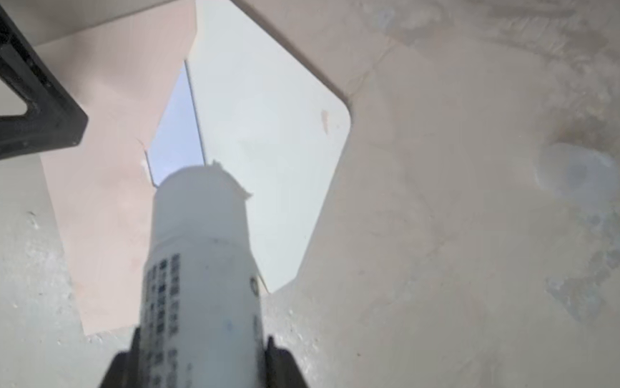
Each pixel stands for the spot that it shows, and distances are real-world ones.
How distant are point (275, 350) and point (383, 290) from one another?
199 mm

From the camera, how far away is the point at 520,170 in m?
0.285

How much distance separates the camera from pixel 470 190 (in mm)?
285

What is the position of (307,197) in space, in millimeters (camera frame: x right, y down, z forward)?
(-4, 1, 277)

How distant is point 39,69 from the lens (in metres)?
0.171

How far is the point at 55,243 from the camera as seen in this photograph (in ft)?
0.878

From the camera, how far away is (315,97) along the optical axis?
0.262 meters

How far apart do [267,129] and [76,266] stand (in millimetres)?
134

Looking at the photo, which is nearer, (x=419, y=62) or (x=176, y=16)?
(x=176, y=16)

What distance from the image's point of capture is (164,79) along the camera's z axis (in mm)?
254

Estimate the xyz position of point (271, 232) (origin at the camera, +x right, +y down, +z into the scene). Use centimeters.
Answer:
(-2.4, 1.9, 27.8)

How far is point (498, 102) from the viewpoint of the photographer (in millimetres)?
276

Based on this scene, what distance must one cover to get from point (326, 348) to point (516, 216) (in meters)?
0.121

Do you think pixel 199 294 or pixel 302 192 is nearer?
pixel 199 294

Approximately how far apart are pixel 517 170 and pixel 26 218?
27.4 cm

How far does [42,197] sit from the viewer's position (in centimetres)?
26.1

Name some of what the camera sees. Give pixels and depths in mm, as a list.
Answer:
- white tube [202, 252]: 95 mm
- envelope [109, 221]: 267 mm

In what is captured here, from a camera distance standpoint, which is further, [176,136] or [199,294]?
[176,136]
